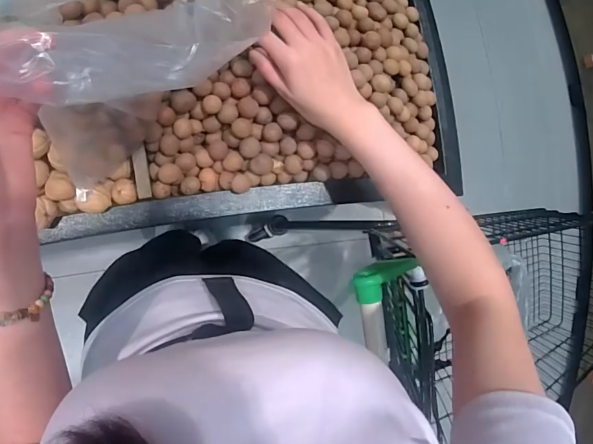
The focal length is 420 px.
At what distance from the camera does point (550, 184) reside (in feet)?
5.154

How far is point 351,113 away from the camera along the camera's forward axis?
396mm

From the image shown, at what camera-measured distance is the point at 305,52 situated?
15.26 inches

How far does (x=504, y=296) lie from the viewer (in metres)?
0.333

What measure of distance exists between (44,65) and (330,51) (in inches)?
11.27

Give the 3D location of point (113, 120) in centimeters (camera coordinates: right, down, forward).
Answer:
(-16.7, -10.3, 36.9)

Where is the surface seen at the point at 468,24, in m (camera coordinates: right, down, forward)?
(0.773, -0.862, 1.573)

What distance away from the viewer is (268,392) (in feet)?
0.679

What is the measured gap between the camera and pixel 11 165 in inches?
7.70

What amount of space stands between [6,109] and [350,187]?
412mm

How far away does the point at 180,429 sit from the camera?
186 mm

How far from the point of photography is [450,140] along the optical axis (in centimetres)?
53.3

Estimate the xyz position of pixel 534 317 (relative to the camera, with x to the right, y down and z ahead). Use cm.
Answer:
(72.4, 23.5, 109.1)

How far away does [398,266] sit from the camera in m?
0.487
